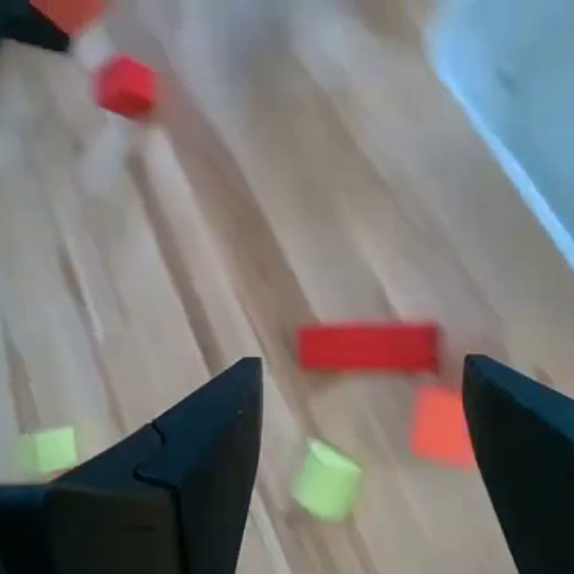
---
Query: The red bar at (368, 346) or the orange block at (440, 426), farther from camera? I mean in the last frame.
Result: red bar
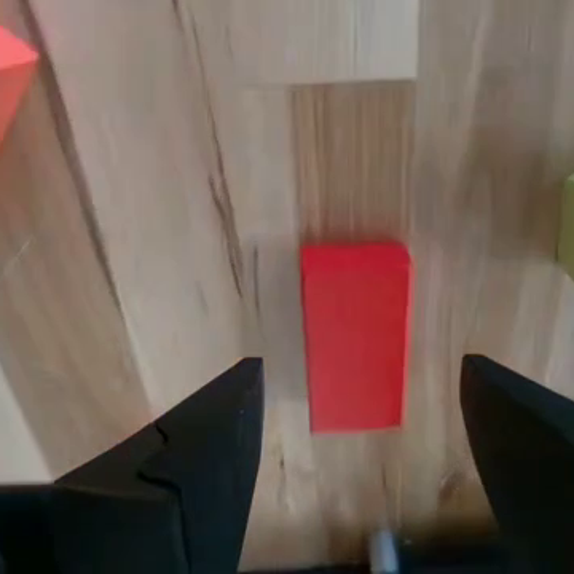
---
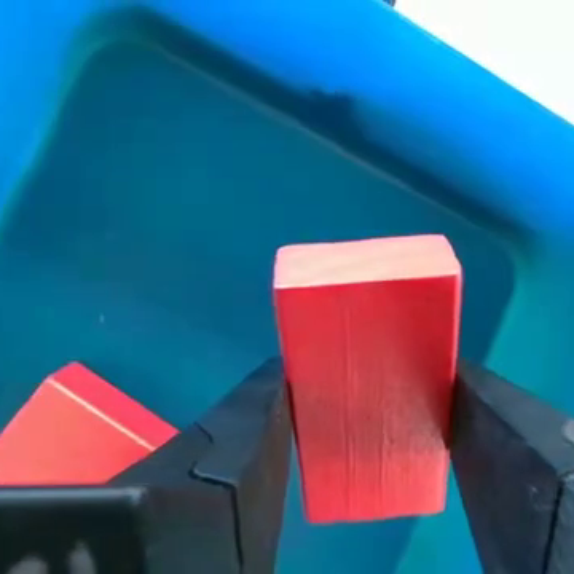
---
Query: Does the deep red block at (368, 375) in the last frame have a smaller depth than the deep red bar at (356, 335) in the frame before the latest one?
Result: Yes
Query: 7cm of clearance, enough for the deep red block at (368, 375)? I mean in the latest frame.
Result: Yes
